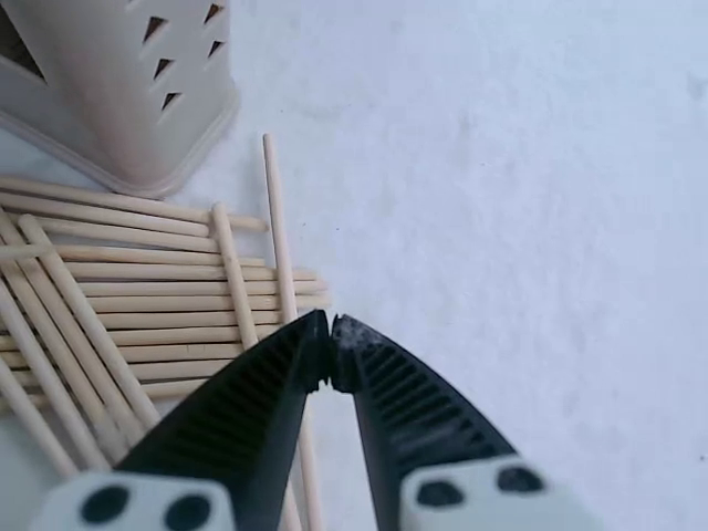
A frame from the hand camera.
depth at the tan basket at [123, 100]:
0.144 m.
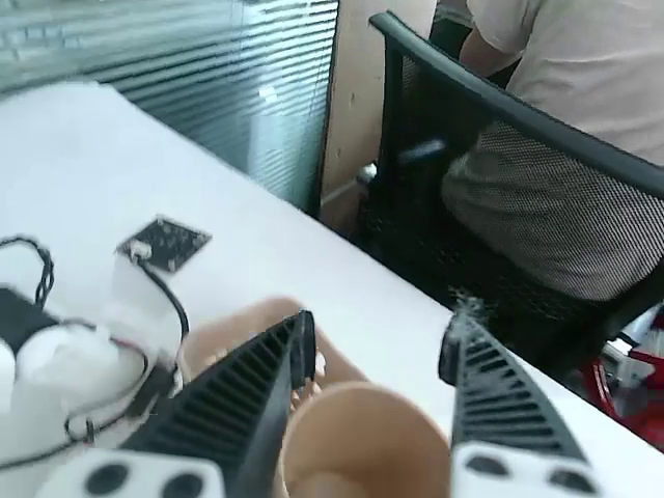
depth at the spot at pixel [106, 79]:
0.768 m.
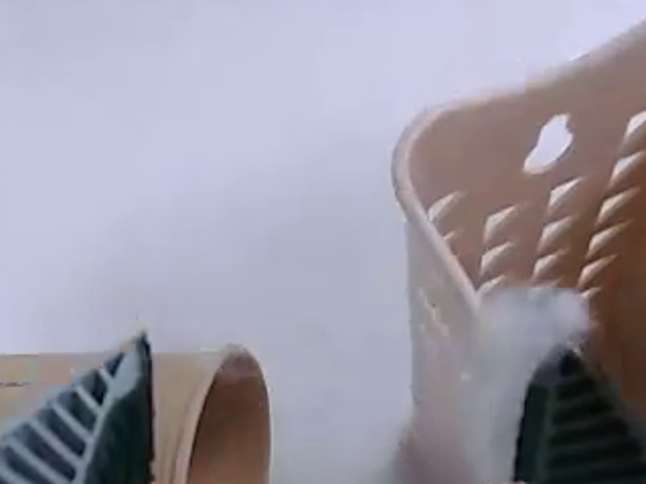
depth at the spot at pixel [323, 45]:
0.366 m.
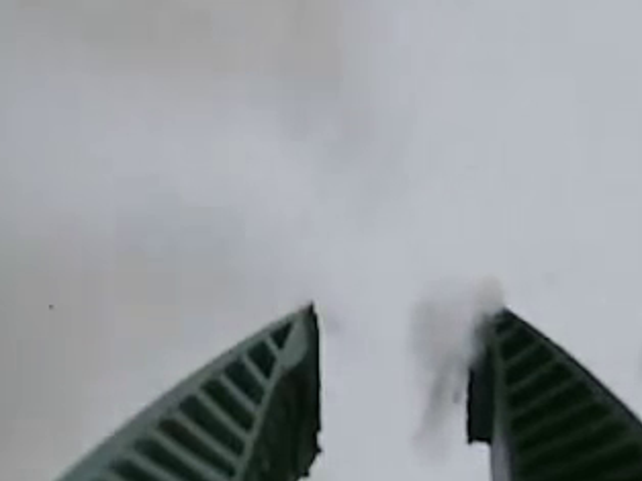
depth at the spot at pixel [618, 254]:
0.174 m.
